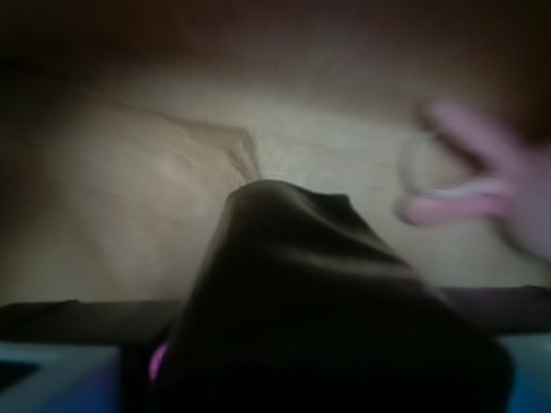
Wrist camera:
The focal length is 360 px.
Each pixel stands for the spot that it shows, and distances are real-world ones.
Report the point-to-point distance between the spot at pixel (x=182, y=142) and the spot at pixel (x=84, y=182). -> approx. 3.8 centimetres
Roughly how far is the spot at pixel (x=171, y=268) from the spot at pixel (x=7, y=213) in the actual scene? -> approx. 6.4 centimetres
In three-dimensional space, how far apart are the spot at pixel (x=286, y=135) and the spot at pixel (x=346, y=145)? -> approx. 2.2 centimetres
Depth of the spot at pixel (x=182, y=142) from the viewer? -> approx. 12.8 centimetres
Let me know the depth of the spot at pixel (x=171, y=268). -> approx. 13.0 centimetres
